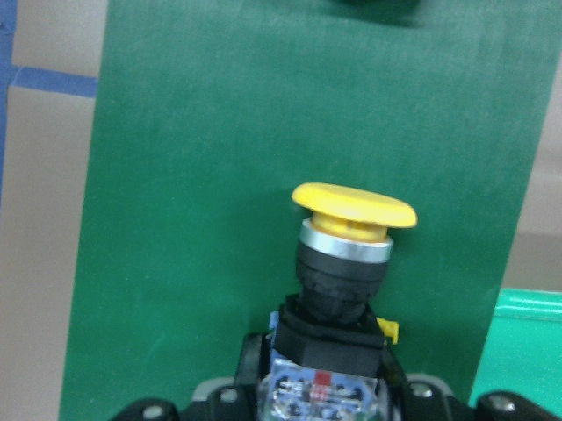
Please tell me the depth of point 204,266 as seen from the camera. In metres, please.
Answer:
approximately 0.162 metres
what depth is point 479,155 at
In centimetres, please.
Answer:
approximately 15.8 centimetres
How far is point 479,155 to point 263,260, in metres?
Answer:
approximately 0.093 metres
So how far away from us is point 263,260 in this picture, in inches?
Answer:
approximately 6.3 inches
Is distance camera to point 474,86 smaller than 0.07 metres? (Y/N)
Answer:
N
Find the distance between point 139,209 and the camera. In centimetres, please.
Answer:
approximately 16.0 centimetres
